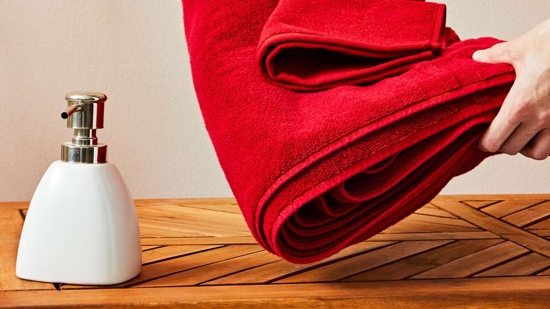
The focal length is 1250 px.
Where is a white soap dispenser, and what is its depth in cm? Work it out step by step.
Position in the image: (81, 209)
Endpoints: (76, 282), (88, 92)
Apparent size = sqrt((88 - 76)**2 + (282 - 92)**2) = 190 px
Actual size ~ 16.1 cm
Distance from the camera = focal length * actual size / apparent size = 1250 * 16.1 / 190 = 105.9 cm
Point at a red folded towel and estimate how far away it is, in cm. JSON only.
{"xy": [336, 128], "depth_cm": 101.7}
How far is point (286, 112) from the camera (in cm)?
105.4
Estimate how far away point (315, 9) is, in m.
1.15
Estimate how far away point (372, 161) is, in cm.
101.2
